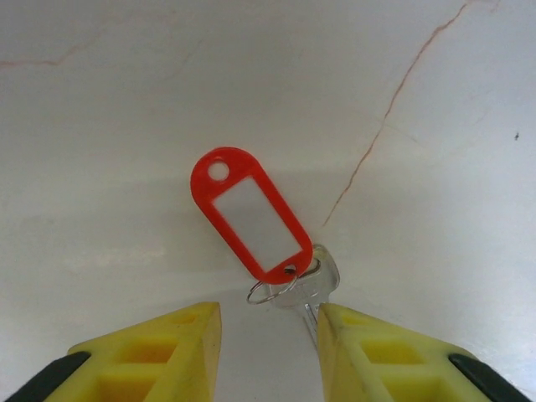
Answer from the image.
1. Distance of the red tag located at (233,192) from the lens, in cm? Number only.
10
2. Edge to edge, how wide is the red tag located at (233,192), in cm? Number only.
2
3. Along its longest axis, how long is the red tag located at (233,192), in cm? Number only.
5
